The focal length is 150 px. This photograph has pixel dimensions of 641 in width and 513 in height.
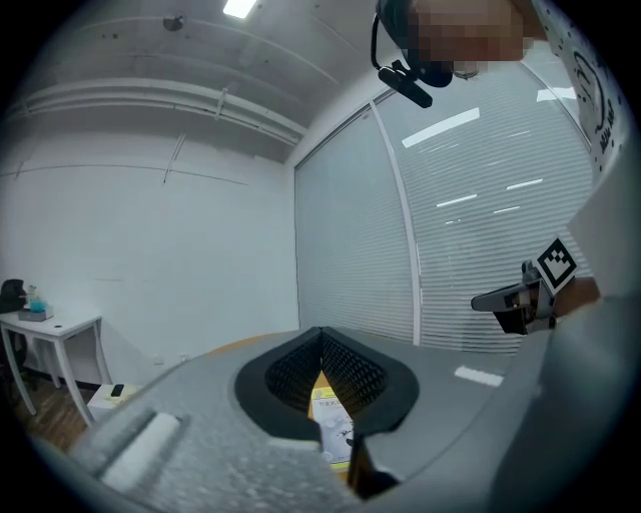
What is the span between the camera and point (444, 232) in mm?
591

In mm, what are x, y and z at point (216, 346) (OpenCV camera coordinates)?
(-916, 819, 1084)

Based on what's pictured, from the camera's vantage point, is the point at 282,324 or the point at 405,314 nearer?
the point at 405,314

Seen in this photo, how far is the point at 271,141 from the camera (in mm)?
1898

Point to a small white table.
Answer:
(50,330)

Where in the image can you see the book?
(336, 426)

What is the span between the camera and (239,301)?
1305 mm

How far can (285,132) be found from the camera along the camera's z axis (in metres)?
1.533

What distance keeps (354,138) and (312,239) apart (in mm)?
933

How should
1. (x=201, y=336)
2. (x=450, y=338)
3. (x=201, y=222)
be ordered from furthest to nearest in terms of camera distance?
(x=201, y=222), (x=201, y=336), (x=450, y=338)

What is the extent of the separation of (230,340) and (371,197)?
5.421 feet

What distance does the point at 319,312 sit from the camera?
1.230 metres

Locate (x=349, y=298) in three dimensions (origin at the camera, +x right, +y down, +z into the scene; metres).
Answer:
(0.209, 0.298, 1.014)

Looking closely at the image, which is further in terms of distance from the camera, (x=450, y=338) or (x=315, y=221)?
(x=315, y=221)

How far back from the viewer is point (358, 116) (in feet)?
3.242

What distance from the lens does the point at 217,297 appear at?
3.941 feet

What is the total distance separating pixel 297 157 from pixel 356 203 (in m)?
1.165

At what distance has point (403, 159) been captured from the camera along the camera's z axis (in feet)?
2.414

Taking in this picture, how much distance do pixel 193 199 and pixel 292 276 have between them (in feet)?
4.200
